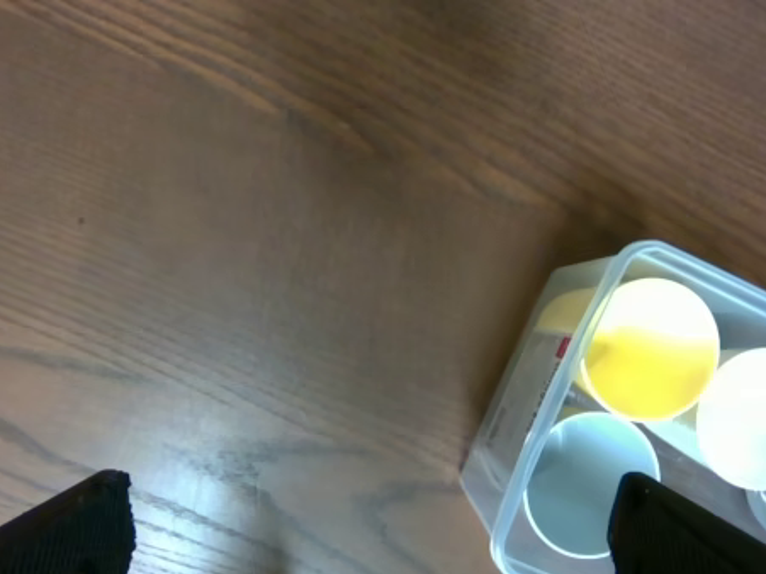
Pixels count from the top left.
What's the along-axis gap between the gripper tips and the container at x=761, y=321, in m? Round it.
0.21
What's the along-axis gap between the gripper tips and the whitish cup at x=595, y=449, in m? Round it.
0.17
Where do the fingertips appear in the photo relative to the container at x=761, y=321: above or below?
below
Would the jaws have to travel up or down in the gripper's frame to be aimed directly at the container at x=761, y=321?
down
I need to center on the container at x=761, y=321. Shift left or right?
right
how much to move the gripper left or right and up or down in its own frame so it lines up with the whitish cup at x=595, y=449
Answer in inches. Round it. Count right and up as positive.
+5, -5
